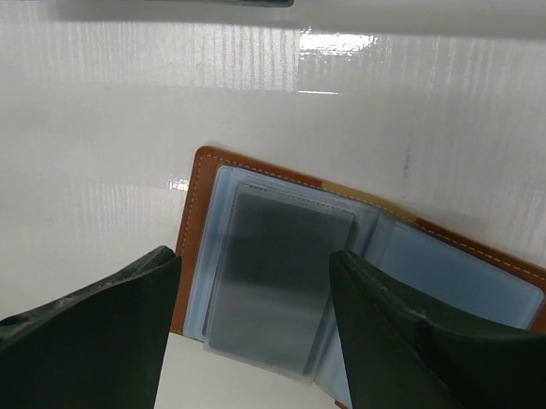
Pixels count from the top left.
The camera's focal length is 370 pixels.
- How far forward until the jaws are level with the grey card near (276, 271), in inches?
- 0.3 in.
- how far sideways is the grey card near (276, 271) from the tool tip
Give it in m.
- 0.010 m right.
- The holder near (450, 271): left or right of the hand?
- Right.
